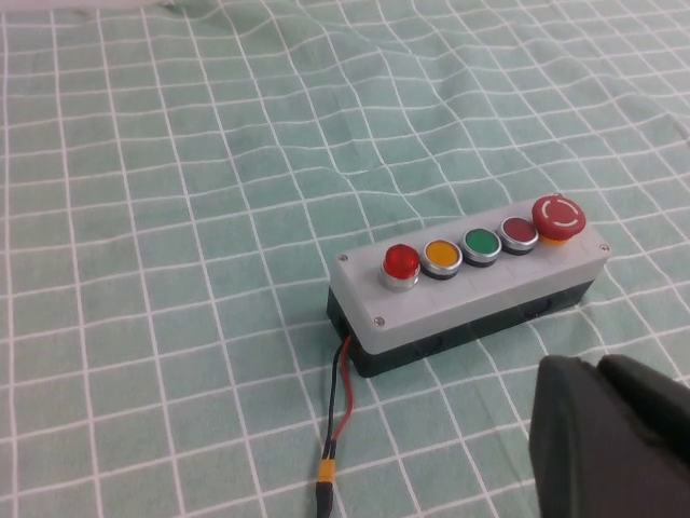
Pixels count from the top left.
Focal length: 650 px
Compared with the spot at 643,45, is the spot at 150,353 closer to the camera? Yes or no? yes
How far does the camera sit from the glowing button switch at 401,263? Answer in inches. 17.2 inches
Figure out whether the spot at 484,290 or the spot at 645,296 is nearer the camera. the spot at 484,290
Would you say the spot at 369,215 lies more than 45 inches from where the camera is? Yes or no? no
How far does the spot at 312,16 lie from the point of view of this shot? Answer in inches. 30.1 inches
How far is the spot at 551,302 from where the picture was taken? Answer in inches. 20.0 inches
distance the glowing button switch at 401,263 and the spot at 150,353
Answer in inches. 7.6 inches
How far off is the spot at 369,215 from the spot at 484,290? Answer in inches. 6.1 inches
